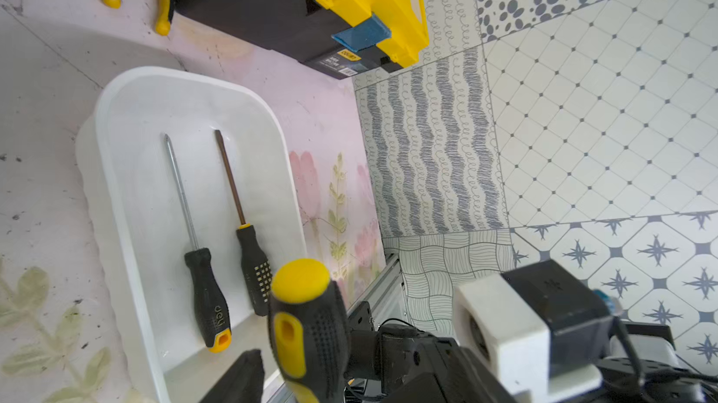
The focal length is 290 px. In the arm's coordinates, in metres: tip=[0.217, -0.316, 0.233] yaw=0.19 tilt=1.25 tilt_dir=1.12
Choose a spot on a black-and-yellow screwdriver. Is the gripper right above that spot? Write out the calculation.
Black-and-yellow screwdriver: pixel (307, 313)
Where the gripper would land: (70, 349)
Offset right in the picture ≈ -0.024 m (as if seen from straight overhead; perspective puts the point's pixel right of the landing spot)
Offset up in the picture ≈ 0.015 m
Picture right, in the arm's axes = (cos(yaw), sin(yaw)) = (cos(0.19), sin(0.19)) = (0.982, 0.189)
Picture up, in the arm's axes = (-sin(yaw), cos(yaw)) = (-0.189, 0.982)
Move = offset right * picture right + offset up * picture up = -0.024 * (0.982, 0.189) + 0.015 * (-0.189, 0.982) = (-0.026, 0.010) m
New position = tip + move = (0.217, -0.316) + (-0.026, 0.010) = (0.191, -0.306) m
Distance to move = sqrt((-0.026)^2 + 0.010^2) = 0.028 m
Lined up (within 0.02 m)? 0.028 >= 0.02, so no
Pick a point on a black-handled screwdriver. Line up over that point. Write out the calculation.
Black-handled screwdriver: pixel (209, 300)
Where the gripper would land: (70, 349)
Offset right in the picture ≈ 0.079 m
Offset up in the picture ≈ 0.035 m
Picture right, in the arm's axes = (cos(yaw), sin(yaw)) = (cos(0.19), sin(0.19)) = (0.982, 0.189)
Picture up, in the arm's axes = (-sin(yaw), cos(yaw)) = (-0.189, 0.982)
Move = offset right * picture right + offset up * picture up = 0.079 * (0.982, 0.189) + 0.035 * (-0.189, 0.982) = (0.071, 0.049) m
New position = tip + move = (0.217, -0.316) + (0.071, 0.049) = (0.288, -0.267) m
Distance to move = sqrt(0.071^2 + 0.049^2) = 0.086 m
Lined up before moving (within 0.02 m)? 0.086 >= 0.02, so no
